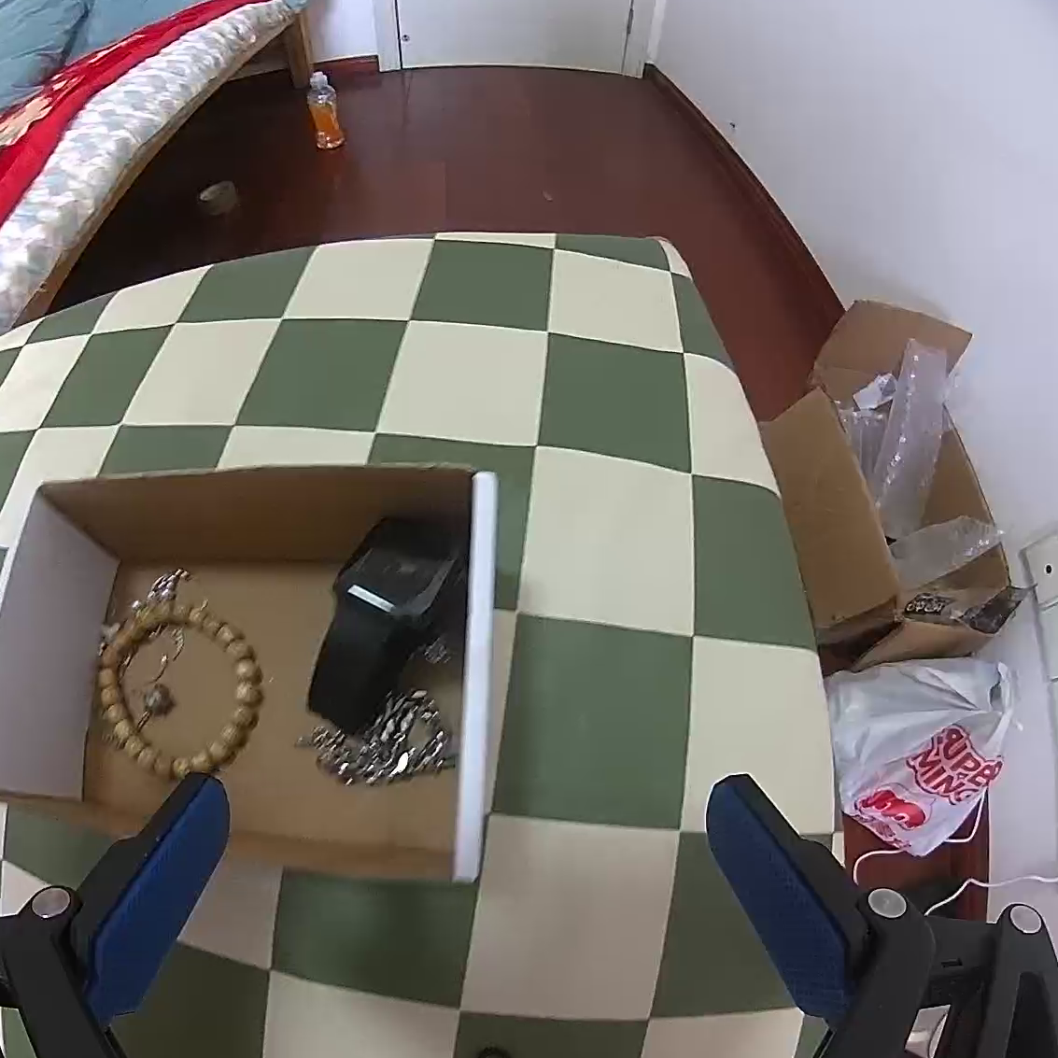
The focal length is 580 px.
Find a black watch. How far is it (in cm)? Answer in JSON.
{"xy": [376, 623], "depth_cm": 17.2}
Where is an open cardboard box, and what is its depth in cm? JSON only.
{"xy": [50, 633], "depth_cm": 18.6}
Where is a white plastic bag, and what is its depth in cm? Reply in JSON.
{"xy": [928, 754], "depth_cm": 44.6}
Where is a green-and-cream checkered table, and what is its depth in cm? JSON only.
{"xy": [601, 688], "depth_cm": 21.7}
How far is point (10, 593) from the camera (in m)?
0.161
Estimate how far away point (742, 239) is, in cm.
94.8
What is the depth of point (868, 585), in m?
0.508
